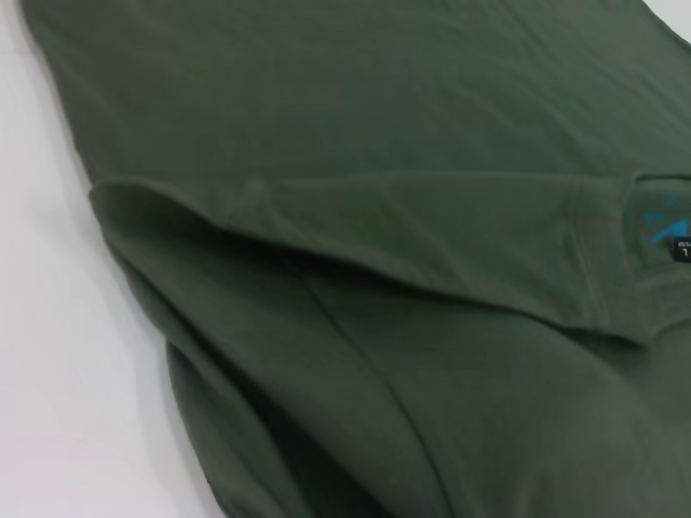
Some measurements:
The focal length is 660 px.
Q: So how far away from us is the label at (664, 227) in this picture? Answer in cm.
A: 35.9
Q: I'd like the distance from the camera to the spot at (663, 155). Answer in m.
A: 0.409
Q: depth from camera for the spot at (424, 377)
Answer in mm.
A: 243
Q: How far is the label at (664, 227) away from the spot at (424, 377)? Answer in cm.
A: 19.5
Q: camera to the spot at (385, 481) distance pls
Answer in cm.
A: 21.3
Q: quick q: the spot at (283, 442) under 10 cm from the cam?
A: no
